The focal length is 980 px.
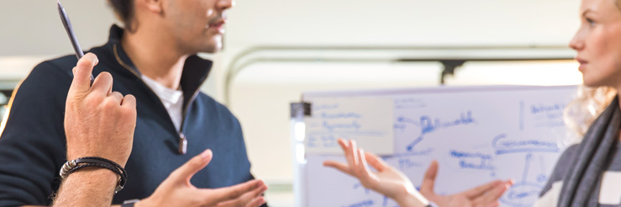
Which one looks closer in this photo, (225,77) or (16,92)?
(16,92)

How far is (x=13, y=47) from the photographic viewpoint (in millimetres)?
4012

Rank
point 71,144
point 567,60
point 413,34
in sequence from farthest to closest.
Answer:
point 413,34 > point 567,60 > point 71,144

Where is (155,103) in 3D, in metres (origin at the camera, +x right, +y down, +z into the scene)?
(-0.31, 0.00, 1.97)

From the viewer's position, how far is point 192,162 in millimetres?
1590

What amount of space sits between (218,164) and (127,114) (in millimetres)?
849

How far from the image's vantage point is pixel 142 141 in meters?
1.89

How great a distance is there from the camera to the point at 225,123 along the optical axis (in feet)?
7.17

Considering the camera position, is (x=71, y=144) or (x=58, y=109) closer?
(x=71, y=144)

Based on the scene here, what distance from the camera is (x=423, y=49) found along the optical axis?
5554 mm

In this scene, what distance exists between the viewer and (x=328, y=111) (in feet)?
9.81

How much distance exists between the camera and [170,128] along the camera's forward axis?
198cm

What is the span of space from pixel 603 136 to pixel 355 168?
1.98 ft

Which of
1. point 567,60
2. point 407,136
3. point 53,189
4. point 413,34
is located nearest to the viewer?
point 53,189

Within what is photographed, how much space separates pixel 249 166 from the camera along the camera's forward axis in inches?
88.2

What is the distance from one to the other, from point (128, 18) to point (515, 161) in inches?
54.8

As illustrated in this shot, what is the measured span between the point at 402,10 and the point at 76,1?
1.71 m

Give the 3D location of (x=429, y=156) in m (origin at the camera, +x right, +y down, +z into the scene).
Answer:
(0.36, 0.16, 3.00)

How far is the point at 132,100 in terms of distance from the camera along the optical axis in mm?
1229

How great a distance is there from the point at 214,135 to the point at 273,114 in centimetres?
428

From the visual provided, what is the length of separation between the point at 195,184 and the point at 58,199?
782mm

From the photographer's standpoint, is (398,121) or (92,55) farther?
(398,121)

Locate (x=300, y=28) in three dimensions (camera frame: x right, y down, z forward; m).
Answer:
(-0.06, -0.40, 5.23)
